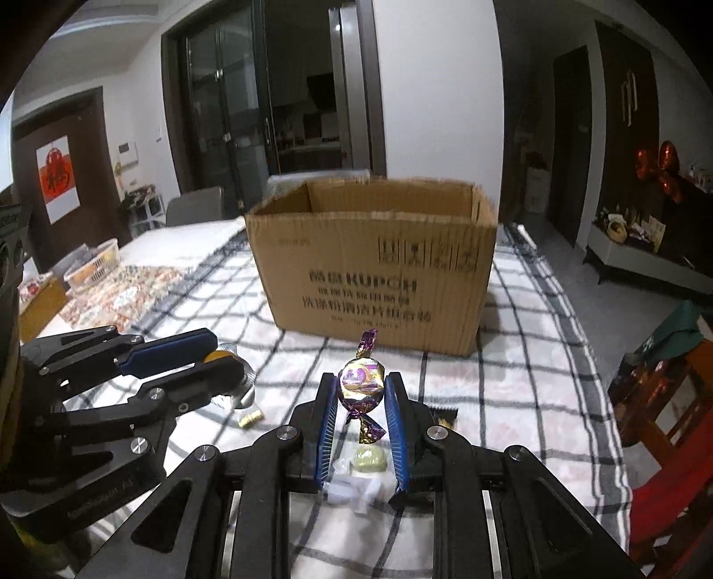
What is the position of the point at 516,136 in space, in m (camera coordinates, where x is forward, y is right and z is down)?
(2.523, 1.931, -2.117)

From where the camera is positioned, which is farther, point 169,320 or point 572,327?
point 169,320

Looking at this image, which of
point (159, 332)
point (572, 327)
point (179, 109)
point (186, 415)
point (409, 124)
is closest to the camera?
point (186, 415)

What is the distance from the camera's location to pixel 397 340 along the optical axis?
11.28 inches

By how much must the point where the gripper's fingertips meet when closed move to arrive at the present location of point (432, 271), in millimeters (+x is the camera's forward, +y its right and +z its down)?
(92, 59, -65)

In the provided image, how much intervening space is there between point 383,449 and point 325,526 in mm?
81

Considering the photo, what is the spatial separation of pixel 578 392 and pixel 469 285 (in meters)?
0.176

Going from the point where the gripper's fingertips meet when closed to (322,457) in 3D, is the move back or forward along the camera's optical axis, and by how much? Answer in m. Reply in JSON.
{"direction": "back", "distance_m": 0.055}

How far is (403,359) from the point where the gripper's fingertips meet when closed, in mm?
162

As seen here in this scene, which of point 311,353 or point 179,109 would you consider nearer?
point 311,353

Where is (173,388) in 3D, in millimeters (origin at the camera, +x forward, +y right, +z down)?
(92, -79, 34)

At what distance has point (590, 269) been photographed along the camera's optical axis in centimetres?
173.7

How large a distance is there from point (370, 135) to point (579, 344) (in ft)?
4.375

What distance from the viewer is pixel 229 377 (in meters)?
0.115

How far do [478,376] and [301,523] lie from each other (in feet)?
0.700

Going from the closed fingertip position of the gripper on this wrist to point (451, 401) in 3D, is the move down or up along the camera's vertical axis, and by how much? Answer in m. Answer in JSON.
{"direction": "down", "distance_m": 0.052}

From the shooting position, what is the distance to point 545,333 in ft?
0.944

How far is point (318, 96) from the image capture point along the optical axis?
2807 mm

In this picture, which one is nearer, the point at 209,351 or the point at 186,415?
the point at 209,351

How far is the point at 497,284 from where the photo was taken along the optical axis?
0.381 metres

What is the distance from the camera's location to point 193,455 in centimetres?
6.2

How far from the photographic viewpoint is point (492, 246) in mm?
193

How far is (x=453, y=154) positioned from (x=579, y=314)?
4.062 ft

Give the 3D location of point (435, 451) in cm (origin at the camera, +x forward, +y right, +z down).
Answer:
(7.3, 2.3, 4.4)

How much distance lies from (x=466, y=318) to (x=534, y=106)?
143.35 inches

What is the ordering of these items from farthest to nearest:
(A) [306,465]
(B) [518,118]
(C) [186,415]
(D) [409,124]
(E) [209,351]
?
1. (B) [518,118]
2. (D) [409,124]
3. (C) [186,415]
4. (E) [209,351]
5. (A) [306,465]

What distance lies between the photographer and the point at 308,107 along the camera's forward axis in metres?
2.940
